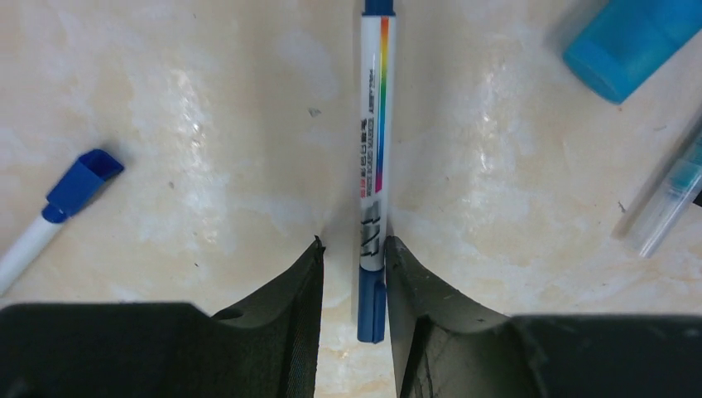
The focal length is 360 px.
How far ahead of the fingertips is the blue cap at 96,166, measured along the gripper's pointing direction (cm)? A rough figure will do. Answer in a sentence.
Along the tool axis, the blue cap at 96,166 sits beyond the tool tip by 1cm.

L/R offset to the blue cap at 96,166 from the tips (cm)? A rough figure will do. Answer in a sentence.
The sideways correction needed to align the end effector with the blue cap at 96,166 is 9cm left.

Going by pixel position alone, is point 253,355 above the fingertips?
No.

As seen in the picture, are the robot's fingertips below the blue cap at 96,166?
Yes.

